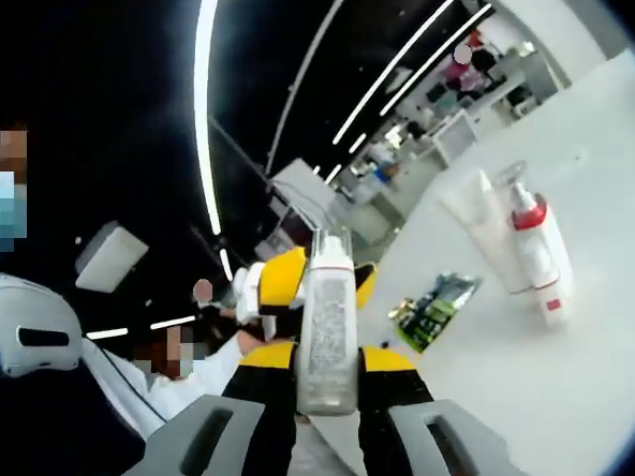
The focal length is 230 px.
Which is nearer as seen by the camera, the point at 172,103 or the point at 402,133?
the point at 172,103

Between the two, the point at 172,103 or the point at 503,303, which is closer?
the point at 503,303

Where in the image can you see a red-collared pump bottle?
(537,250)

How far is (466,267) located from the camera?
0.358 meters

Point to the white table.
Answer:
(573, 391)

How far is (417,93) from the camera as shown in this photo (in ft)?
10.115

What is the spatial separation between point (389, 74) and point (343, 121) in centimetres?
137.8

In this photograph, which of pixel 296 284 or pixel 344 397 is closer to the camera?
pixel 344 397

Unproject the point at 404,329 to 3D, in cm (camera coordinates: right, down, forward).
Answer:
(16.0, 16.9, 37.4)

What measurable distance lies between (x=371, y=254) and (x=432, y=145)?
6.333ft

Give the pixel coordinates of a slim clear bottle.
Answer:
(325, 322)

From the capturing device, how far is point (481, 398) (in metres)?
0.147

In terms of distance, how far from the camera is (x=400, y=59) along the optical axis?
2937 millimetres

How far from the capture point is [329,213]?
4005 mm

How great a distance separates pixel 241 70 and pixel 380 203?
2744 mm

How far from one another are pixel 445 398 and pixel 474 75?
4.130 m

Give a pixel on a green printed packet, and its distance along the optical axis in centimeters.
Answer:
(436, 309), 34.3 centimeters

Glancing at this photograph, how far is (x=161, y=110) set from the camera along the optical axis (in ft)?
4.926

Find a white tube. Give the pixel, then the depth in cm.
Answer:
(485, 225), 17.9 cm

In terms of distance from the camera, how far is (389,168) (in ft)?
9.324

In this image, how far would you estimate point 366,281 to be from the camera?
16.0 centimetres

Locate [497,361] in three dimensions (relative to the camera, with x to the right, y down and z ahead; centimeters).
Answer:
(19.9, 13.9, 16.7)
